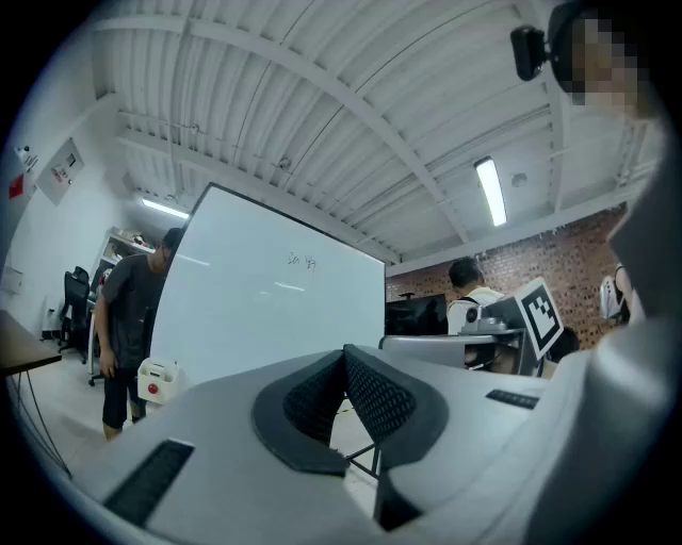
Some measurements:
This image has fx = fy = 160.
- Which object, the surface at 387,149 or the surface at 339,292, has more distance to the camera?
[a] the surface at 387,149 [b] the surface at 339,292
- a
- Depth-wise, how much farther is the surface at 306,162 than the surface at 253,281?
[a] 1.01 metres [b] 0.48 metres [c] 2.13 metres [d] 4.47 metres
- a
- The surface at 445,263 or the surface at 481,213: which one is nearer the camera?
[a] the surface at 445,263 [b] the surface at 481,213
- b
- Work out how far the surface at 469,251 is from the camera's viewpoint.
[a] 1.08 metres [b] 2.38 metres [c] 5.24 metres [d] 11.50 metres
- b
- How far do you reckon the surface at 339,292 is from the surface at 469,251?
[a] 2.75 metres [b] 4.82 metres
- a
